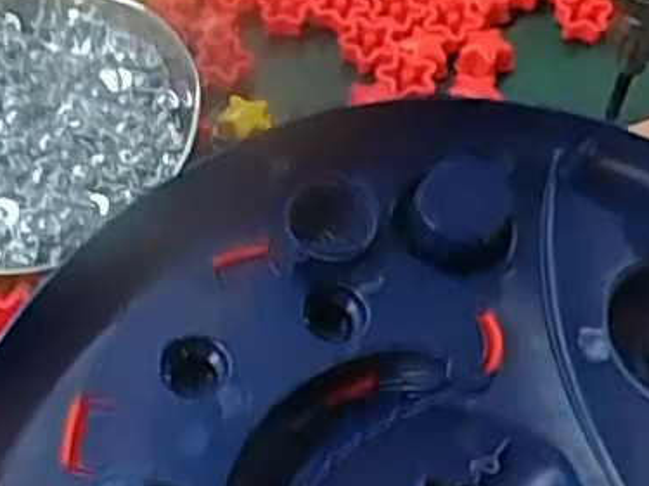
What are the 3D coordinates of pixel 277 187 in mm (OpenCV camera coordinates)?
(-16, -18, 333)

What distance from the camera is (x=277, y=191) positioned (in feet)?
1.09

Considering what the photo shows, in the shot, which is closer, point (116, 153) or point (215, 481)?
point (215, 481)

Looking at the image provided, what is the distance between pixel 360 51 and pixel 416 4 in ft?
0.11

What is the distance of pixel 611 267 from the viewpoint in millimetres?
368

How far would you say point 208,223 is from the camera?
329 millimetres

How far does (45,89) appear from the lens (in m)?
0.37

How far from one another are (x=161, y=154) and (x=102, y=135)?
0.076 ft

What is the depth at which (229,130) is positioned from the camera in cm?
41.6

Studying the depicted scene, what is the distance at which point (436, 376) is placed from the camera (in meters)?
0.33

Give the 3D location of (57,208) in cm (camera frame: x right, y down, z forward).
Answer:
(-9.2, -1.2, 34.0)

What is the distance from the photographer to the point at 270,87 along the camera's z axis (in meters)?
0.44

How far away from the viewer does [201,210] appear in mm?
327

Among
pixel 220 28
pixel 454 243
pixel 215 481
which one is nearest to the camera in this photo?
pixel 215 481

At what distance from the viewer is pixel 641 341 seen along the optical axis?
367 mm

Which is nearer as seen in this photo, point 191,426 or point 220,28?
point 191,426

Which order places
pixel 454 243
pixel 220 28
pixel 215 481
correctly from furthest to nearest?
pixel 220 28, pixel 454 243, pixel 215 481

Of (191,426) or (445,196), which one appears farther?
(445,196)

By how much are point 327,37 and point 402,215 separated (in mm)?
133

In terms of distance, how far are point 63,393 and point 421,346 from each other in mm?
116

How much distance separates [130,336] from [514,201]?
144 mm

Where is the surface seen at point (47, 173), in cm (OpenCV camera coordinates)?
(-10.0, -2.5, 35.5)

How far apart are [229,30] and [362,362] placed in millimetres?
185
